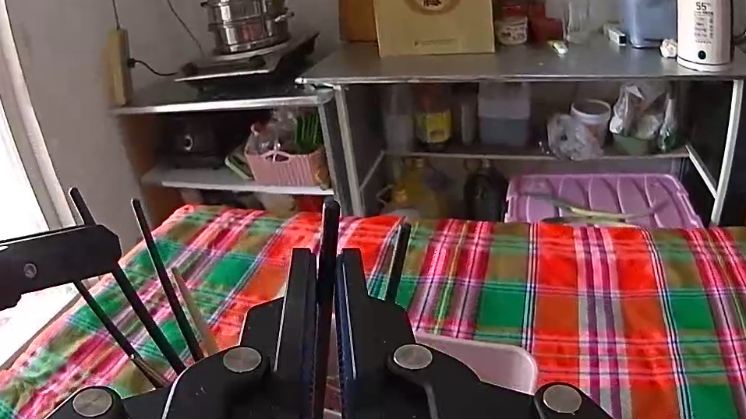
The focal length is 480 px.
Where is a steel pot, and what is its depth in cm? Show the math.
Location: (247, 15)
Edge pixels: (208, 20), (287, 3)
Apparent size = √((287 − 208)² + (20 − 3)²) = 81 px
Actual size ≈ 23.8 cm
Distance from the camera = focal length × actual size / apparent size = 480 × 23.8 / 81 = 141.0 cm
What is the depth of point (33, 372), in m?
0.384
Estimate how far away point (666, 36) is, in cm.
99.3
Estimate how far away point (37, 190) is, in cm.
125.5
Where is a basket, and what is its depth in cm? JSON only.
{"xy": [277, 167], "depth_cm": 129.4}
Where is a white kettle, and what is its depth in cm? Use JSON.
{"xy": [706, 19], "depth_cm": 76.4}
